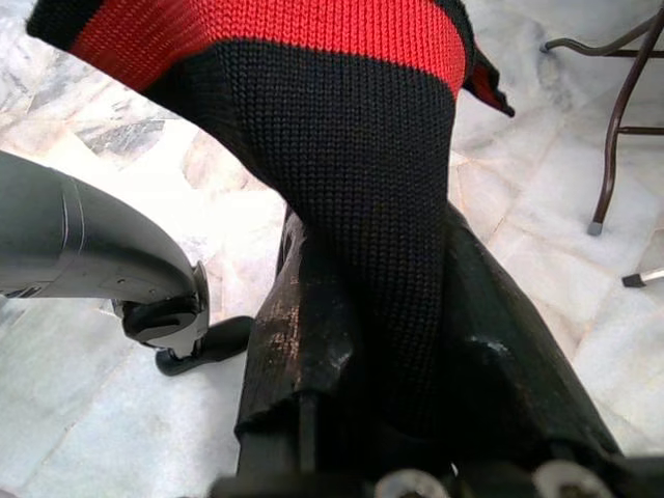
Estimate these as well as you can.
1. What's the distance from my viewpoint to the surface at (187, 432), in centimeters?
68.3 centimeters.
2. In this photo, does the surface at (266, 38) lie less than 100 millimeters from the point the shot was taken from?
yes
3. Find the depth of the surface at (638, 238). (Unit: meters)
Approximately 0.827 meters.
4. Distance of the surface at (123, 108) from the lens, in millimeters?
The depth is 1040 millimeters.
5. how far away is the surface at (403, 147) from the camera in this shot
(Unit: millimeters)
It's about 61 millimeters away.
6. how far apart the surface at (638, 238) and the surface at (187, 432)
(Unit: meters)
Straight line: 0.911 meters.
